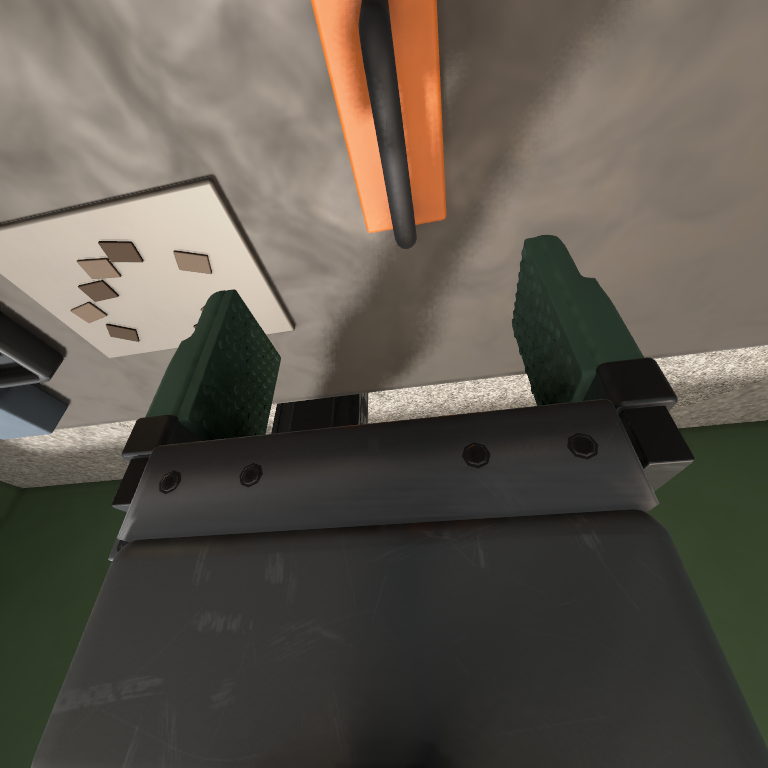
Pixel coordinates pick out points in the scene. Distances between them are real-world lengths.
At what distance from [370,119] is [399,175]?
55 mm

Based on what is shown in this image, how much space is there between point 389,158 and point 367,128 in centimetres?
5.3

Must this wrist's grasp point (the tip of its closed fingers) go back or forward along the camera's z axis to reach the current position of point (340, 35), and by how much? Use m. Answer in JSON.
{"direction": "forward", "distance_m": 0.050}

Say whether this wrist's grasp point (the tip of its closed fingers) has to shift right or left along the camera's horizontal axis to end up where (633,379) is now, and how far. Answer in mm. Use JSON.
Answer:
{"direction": "right", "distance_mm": 51}

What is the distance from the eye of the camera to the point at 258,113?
21.6 centimetres

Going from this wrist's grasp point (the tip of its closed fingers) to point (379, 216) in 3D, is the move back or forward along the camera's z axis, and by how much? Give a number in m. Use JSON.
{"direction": "forward", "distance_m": 0.127}

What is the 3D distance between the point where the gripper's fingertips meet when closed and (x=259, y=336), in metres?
0.048

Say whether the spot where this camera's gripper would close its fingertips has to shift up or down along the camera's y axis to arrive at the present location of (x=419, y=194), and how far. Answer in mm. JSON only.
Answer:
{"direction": "up", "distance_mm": 103}

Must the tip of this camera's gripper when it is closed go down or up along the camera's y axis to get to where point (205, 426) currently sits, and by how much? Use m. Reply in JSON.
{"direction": "down", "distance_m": 0.039}

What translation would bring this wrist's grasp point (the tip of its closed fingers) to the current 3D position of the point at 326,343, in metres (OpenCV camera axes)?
(-0.062, -0.017, 0.258)

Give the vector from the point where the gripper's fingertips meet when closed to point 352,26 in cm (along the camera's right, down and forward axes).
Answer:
(-1.5, -15.1, 4.8)

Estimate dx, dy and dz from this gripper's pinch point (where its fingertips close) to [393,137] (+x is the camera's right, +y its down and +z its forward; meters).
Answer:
(0.005, -0.092, 0.042)

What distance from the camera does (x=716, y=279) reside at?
1.057 ft

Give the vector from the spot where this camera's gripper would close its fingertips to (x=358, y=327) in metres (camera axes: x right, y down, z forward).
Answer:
(-0.026, -0.031, 0.238)

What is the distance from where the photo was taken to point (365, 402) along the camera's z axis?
1068mm

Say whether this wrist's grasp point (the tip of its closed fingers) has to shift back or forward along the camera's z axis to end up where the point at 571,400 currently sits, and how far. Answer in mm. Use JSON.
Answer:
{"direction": "back", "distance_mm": 44}

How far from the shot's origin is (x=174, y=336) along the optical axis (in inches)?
14.29

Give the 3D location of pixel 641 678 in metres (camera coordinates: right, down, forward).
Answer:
(0.031, 0.035, 0.042)

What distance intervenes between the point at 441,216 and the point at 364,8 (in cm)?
12.6

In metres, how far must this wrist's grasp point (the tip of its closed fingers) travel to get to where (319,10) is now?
0.163
